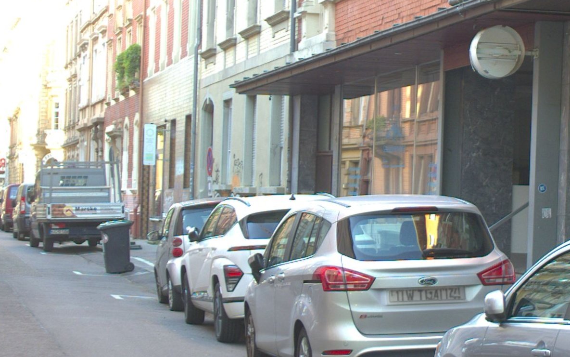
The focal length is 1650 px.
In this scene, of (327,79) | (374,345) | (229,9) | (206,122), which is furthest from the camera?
(206,122)

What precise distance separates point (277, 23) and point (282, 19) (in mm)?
1043

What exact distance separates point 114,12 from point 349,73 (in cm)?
4488

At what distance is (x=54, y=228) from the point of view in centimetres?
4635

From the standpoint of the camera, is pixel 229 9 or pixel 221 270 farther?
pixel 229 9

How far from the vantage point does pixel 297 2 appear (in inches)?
1342

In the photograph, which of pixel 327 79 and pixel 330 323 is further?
pixel 327 79

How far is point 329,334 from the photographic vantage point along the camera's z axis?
40.4 feet

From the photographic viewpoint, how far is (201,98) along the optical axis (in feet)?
150

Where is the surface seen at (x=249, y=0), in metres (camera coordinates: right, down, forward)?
(-0.87, -4.27, 39.90)

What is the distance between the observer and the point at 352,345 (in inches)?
479

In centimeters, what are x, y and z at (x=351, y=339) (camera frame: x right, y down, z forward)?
(49, 118, 1218)

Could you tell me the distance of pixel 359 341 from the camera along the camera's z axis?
39.9ft

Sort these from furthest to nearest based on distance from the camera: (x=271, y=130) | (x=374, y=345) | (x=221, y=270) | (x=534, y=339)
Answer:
(x=271, y=130), (x=221, y=270), (x=374, y=345), (x=534, y=339)

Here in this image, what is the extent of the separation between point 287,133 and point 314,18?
3.31m

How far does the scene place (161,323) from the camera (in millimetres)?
20307

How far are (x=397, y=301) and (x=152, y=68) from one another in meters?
45.1

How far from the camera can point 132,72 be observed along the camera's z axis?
198 ft

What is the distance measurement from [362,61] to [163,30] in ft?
105

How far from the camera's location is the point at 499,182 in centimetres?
2121

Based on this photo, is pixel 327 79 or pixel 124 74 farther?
pixel 124 74

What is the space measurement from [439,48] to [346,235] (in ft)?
28.9

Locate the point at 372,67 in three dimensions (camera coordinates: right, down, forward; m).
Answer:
(1.28, -1.61, 24.15)
